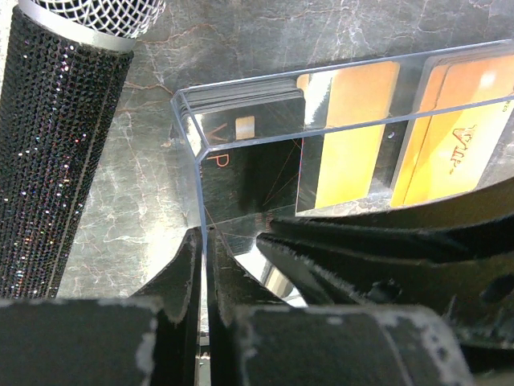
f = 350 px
> If I tell a helper to swap the black glitter-covered microphone near (73, 35) with the gold card near (454, 137), in which direction would they carry the black glitter-covered microphone near (73, 35) across the image, left or right? Answer in JSON.
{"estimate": "right"}
> If something is placed just left of the black glitter-covered microphone near (73, 35) in the picture, is it on the side of the black glitter-covered microphone near (73, 35) that faces the gold card near (454, 137)? Answer in JSON.
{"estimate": "no"}
> Suppose a haze effect is added that grows stronger toward the top of the picture; which of the black glitter-covered microphone near (73, 35) or the gold card near (454, 137) looks hazier? Answer in JSON.
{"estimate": "the black glitter-covered microphone"}
> If someone denied that the gold card near (454, 137) is nearer the camera than the black glitter-covered microphone near (73, 35), would they be wrong or right? Answer in JSON.
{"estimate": "right"}
